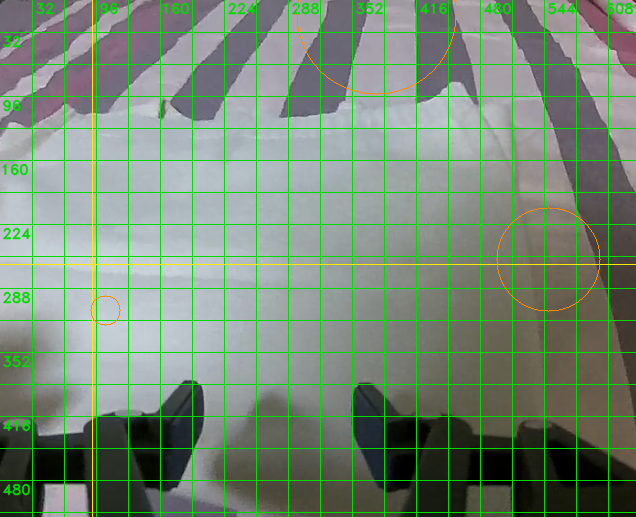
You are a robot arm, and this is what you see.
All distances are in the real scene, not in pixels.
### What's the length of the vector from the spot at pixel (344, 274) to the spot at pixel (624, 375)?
The distance is about 5.7 inches.

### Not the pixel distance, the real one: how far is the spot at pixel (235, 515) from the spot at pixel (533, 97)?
Close to 14.6 inches.

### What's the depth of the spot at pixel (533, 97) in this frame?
Estimated at 14.8 inches.

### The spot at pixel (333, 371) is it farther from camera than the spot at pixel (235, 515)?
Yes.

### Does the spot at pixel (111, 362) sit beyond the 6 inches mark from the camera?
Yes.

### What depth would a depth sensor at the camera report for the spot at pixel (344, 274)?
The depth is 9.9 inches.

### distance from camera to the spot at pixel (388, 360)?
Maybe 8.4 inches.

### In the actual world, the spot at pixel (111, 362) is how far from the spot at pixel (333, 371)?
I'd say 4.1 inches.

